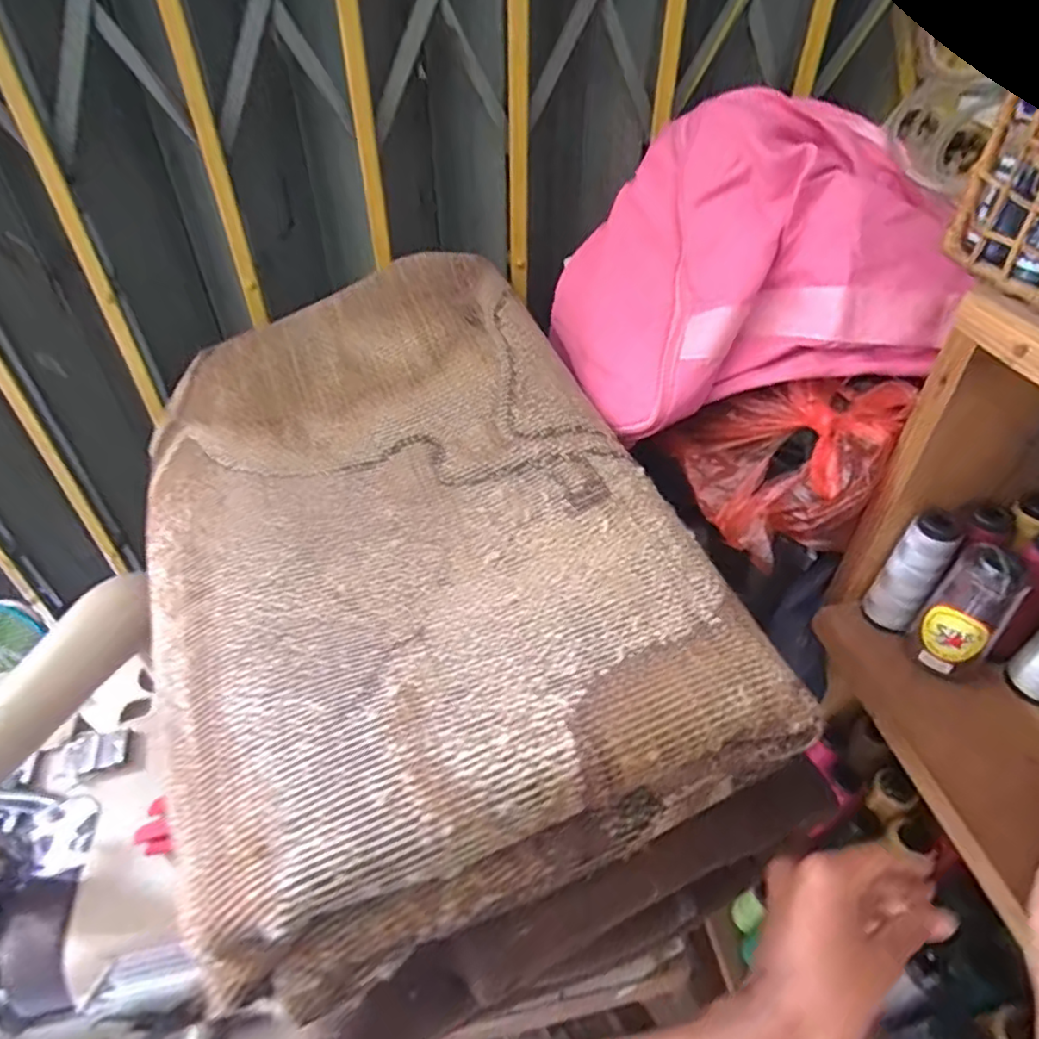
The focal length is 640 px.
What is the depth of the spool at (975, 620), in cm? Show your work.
Edge pixels: (1009, 549), (929, 672)
Real size ~ 11.0 cm
Size in pixels = sqrt((1009 - 929)**2 + (672 - 549)**2) = 147 px
Distance = focal length * real size / size in pixels = 640 * 11.0 / 147 = 47.9 cm
